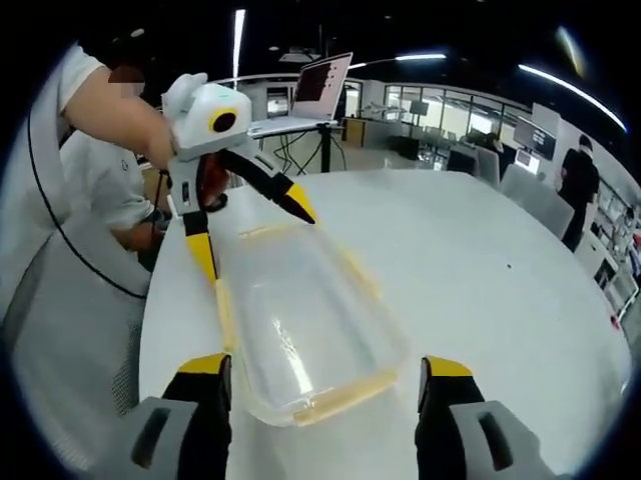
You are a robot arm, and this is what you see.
**How far away does the spot at pixel <376, 353> sit from the point where this was shot, in inches? A rough figure will do.**
roughly 7 in

**How far away does the spot at pixel <437, 267> sit from the point where this was shot, in inches? A rough figure will do.**
roughly 11 in

**How far away does the spot at pixel <389, 210> sit from the point where this was shot, in inches? A rough figure will do.**
roughly 16 in

**How far away does the spot at pixel <361, 124> sit from the point where this was shot, in inches? A rough figure will do.**
roughly 153 in

**How far away does the spot at pixel <216, 368> sit from the point where this was shot, in inches? A rough figure will do.**
roughly 3 in

**How far away does the spot at pixel <292, 357> sit from the point where this was shot, in inches? A rough figure will do.**
roughly 7 in

**The spot at pixel <216, 368> from the spot at pixel <292, 357>, distance, in inches? A rough figure will do.**
roughly 4 in

